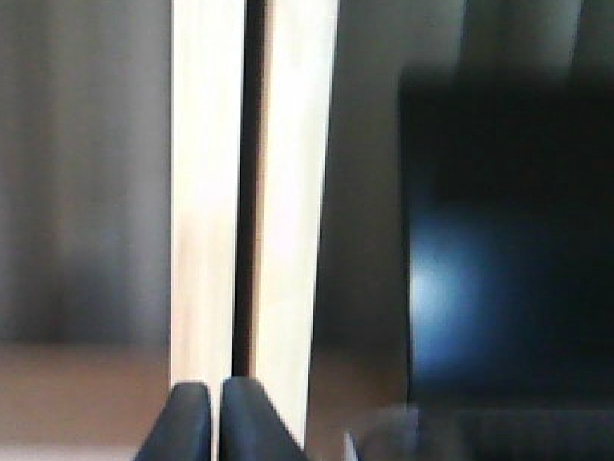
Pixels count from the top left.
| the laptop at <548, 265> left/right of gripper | Right. |
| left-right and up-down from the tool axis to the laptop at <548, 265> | Right: 0.232 m, then down: 0.128 m. |
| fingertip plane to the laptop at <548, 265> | 0.357 m. |
